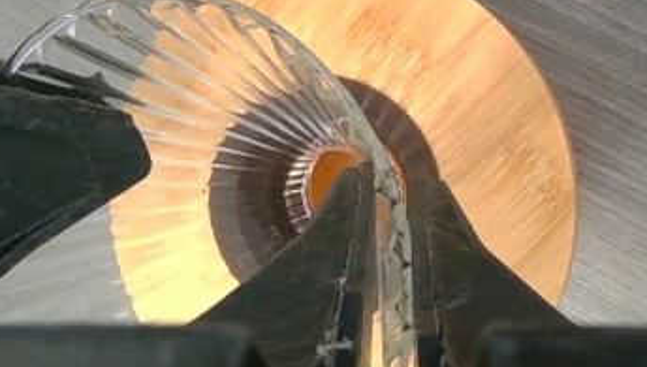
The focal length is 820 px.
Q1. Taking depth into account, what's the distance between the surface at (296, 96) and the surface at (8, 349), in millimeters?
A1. 149 millimeters

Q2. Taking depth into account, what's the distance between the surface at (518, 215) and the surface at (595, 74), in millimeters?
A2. 147 millimeters

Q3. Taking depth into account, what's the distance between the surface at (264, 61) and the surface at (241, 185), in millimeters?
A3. 40 millimeters

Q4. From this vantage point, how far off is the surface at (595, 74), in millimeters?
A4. 303 millimeters

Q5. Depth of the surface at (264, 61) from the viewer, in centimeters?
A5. 17.5 centimeters

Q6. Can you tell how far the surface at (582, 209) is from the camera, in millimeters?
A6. 309 millimeters

